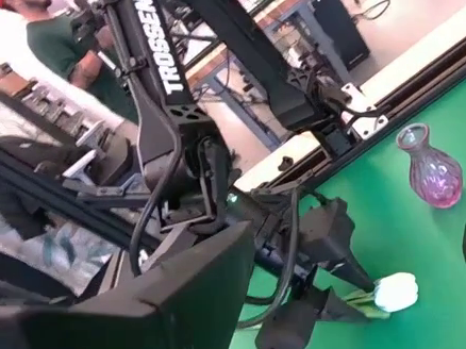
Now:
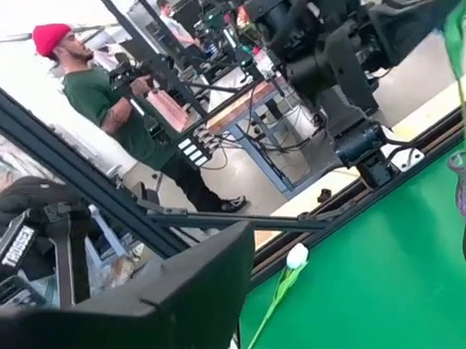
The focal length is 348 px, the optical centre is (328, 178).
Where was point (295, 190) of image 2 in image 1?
[281, 145]
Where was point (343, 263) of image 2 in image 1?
hidden
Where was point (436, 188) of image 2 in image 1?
[401, 158]
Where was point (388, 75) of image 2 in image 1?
[384, 14]
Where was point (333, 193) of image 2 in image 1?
[294, 161]
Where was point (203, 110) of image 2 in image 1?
[179, 62]
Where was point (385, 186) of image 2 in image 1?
[345, 156]
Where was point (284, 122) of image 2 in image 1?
hidden
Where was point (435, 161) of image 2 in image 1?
[401, 126]
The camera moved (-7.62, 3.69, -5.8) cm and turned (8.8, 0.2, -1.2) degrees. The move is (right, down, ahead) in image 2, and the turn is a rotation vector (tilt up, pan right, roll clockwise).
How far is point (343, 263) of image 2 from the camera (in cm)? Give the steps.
Match in image 1: hidden, so can't triangulate
Estimated depth ≈ 57.4 cm
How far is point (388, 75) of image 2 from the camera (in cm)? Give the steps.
Match in image 1: (384, 14)
Lens distortion: small
With the camera's turn undone = (384, 14) rotated by (-8.8, -0.2, 1.2) degrees = (382, 77)
Parallax in x = 382 - 388 = -6 px, too small to triangulate
Estimated depth ≈ 311.7 cm
